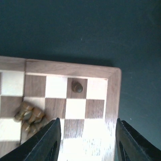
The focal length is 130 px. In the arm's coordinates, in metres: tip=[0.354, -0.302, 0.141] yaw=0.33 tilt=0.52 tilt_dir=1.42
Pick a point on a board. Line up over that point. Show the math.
Board: pixel (113, 97)
Where the gripper would land: (71, 104)
Gap right in the image ≈ 0.066 m
Gap up in the image ≈ 0.009 m
Image right, in the arm's axes = (cos(yaw), sin(yaw)) = (cos(0.33), sin(0.33)) = (0.946, 0.324)
Image up, in the arm's axes = (-sin(yaw), cos(yaw)) = (-0.324, 0.946)
Move = gap right · image right + gap up · image up = 0.066 · (0.946, 0.324) + 0.009 · (-0.324, 0.946) = (0.060, 0.030) m
Goal = tip + move = (0.354, -0.302) + (0.060, 0.030) = (0.414, -0.272) m
Length of the move = √(0.060² + 0.030²) = 0.067 m
Lined up before moving (within 0.02 m)? 0.067 ≥ 0.02, so no
